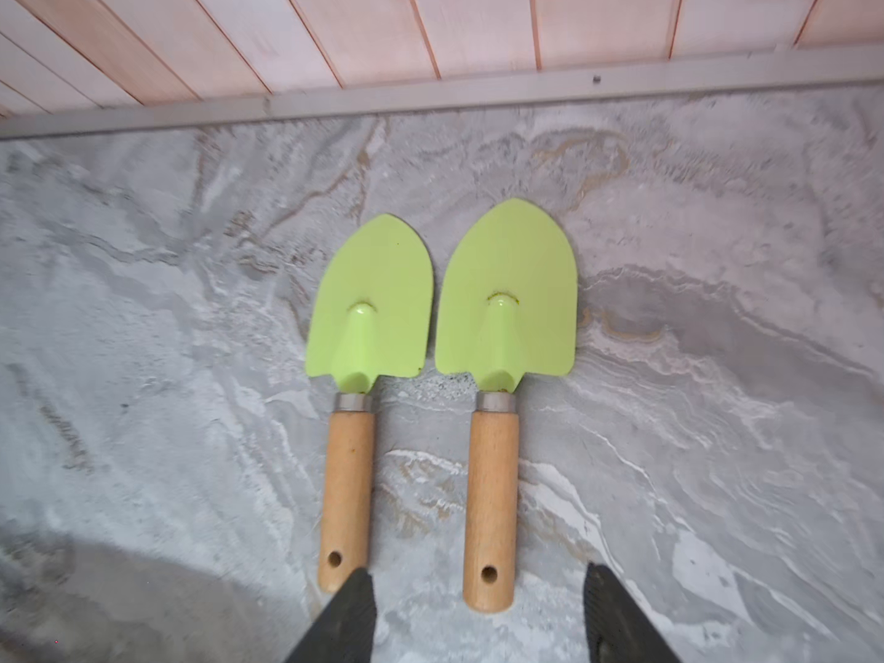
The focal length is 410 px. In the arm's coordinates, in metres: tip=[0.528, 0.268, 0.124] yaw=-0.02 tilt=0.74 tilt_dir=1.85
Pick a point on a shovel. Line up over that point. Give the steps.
Shovel: at (510, 282)
Where the gripper would land: (543, 528)
Error right in the picture ≈ -0.012 m
Error up in the picture ≈ 0.108 m
Picture right, in the arm's axes = (cos(yaw), sin(yaw)) = (cos(-0.02), sin(-0.02)) = (1.000, -0.020)
Picture up, in the arm's axes = (-sin(yaw), cos(yaw)) = (0.020, 1.000)
Move = error right · picture right + error up · picture up = -0.012 · (1.000, -0.020) + 0.108 · (0.020, 1.000) = (-0.010, 0.108) m
Target = tip + move = (0.528, 0.268) + (-0.010, 0.108) = (0.518, 0.376) m
Distance to move = √((-0.010)² + 0.108²) = 0.108 m
Lined up before moving (within 0.02 m)? 0.108 ≥ 0.02, so no
